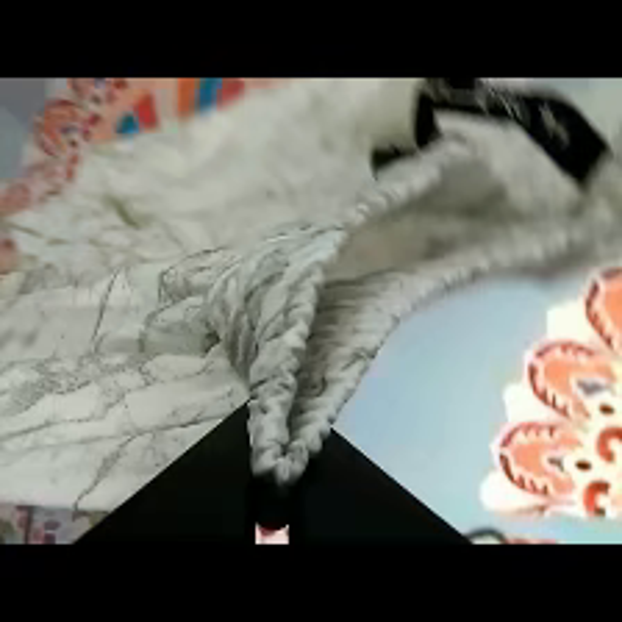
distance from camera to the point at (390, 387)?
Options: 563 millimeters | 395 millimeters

395 millimeters

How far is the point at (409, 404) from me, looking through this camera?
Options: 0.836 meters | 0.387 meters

0.387 meters

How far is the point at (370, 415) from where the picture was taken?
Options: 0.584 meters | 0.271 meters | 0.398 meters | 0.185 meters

0.398 meters

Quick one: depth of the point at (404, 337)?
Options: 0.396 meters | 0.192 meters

0.396 meters

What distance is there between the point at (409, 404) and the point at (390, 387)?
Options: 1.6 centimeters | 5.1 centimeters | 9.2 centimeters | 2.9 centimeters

1.6 centimeters

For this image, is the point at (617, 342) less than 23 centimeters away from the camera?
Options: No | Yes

No

